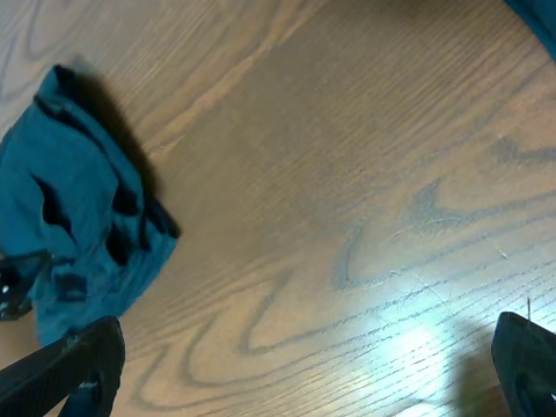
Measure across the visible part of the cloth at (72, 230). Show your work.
Real span ≈ 26.5 cm
Edge pixels: (8, 132), (124, 309)
Span in pixels = √((124 - 8)² + (309 - 132)²) = 212 px
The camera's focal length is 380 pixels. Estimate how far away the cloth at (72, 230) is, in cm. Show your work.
Distance from the camera = focal length × real span / span in pixels = 380 × 26.5 / 212 = 47.5 cm
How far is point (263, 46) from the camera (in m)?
0.352
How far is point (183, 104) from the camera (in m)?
0.399
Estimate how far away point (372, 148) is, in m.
0.319
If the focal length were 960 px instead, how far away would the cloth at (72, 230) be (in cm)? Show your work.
Distance from the camera = focal length × real span / span in pixels = 960 × 26.5 / 212 = 120.0 cm
